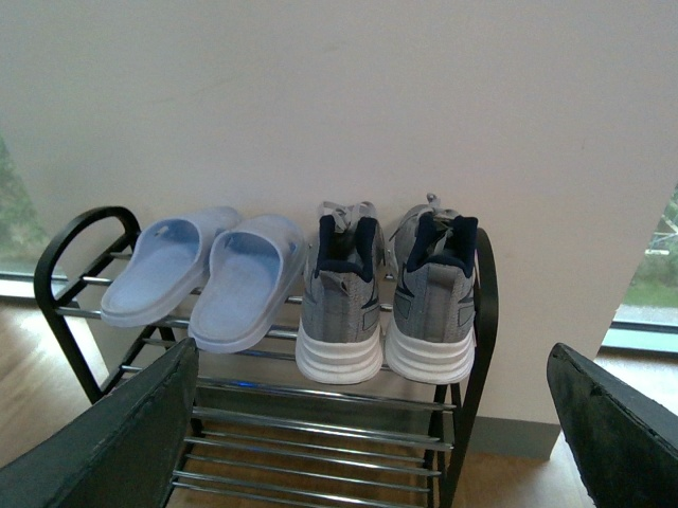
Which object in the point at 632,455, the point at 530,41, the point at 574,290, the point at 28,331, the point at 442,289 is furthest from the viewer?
the point at 28,331

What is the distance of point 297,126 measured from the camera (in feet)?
1.745

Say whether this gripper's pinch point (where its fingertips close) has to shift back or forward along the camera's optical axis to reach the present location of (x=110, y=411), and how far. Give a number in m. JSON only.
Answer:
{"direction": "back", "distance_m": 0.027}

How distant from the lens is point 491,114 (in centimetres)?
49.6

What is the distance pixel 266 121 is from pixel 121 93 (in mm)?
193

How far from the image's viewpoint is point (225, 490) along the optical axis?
800 mm

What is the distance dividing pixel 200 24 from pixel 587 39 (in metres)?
0.426

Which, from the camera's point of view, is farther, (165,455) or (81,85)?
(81,85)

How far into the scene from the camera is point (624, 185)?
0.517m

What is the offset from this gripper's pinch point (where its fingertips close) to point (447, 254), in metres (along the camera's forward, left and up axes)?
(0.261, -0.085, 0.026)

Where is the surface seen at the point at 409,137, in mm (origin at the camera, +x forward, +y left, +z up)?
(521, -87, 151)

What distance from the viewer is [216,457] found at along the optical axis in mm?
861

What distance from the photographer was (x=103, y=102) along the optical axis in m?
0.549

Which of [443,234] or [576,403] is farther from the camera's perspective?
[443,234]

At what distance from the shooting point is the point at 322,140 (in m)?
0.536

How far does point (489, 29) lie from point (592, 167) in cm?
21.0

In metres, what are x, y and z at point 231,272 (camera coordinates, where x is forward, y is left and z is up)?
(0.473, 0.121, -0.015)

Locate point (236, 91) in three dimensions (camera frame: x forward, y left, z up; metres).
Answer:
(0.519, 0.127, 0.207)

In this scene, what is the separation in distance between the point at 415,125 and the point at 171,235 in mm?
332

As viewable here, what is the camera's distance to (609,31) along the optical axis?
1.432ft

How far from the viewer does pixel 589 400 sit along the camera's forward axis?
0.082 m

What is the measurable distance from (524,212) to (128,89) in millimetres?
535

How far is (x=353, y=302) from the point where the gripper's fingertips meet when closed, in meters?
0.275

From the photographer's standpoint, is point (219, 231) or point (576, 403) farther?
point (219, 231)

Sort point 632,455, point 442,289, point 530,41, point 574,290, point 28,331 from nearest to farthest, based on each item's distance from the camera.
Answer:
1. point 632,455
2. point 442,289
3. point 530,41
4. point 574,290
5. point 28,331

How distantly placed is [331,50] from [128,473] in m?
0.492

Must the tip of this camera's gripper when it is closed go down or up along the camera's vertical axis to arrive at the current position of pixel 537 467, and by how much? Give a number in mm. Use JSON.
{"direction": "down", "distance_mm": 401}
